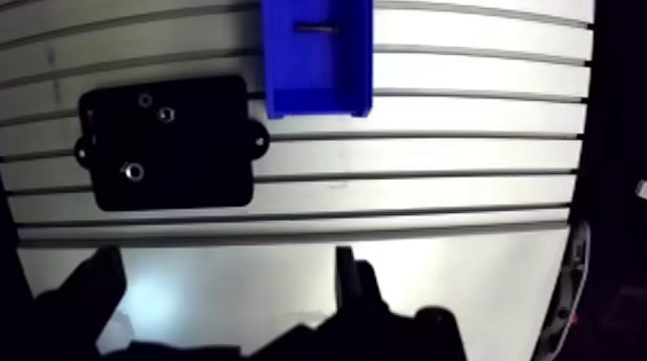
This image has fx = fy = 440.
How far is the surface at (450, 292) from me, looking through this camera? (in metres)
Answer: 0.579 metres.
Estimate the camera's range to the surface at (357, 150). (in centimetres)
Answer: About 51.0 centimetres.
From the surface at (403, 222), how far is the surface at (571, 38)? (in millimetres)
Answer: About 327 millimetres, straight-line.
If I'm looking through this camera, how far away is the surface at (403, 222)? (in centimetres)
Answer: It's 54.8 centimetres away.
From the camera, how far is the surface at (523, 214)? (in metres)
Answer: Its depth is about 0.557 metres.
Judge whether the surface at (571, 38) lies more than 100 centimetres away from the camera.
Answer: no
